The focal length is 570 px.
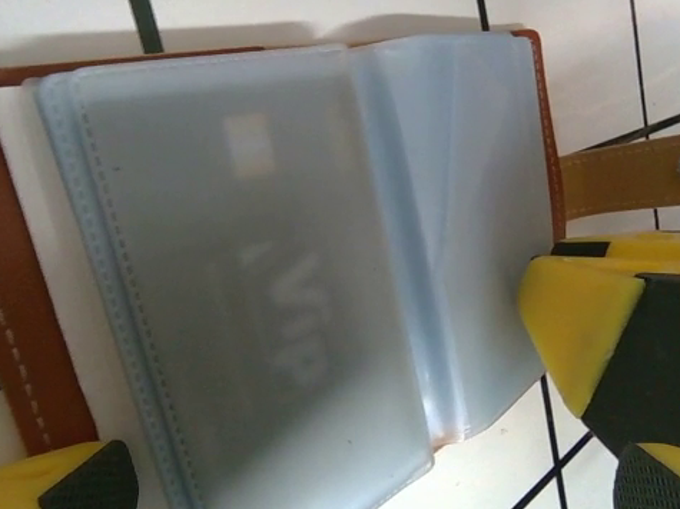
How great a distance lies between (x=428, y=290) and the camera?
5.08 inches

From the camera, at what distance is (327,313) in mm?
110

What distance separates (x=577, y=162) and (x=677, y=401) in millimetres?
83

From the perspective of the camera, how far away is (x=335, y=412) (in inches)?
4.39

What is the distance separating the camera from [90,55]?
97 mm

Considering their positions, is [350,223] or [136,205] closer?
[136,205]

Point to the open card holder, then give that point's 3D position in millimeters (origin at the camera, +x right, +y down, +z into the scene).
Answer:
[241, 289], at (-17, 6, 99)

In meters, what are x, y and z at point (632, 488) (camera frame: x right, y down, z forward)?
(0.046, 0.037, 0.086)

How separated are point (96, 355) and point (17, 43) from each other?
50mm

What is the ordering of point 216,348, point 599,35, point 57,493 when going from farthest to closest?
point 599,35 > point 216,348 > point 57,493

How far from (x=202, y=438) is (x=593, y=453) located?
0.17 meters

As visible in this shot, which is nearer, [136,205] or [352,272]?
[136,205]

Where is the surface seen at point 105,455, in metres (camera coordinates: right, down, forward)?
(-0.036, 0.031, 0.087)

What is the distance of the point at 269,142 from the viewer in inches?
4.04

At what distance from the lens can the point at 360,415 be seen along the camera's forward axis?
0.12 meters

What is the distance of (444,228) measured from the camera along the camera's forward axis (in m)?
0.13

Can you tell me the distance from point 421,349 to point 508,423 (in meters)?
0.06

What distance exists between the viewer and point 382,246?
12.0 centimetres
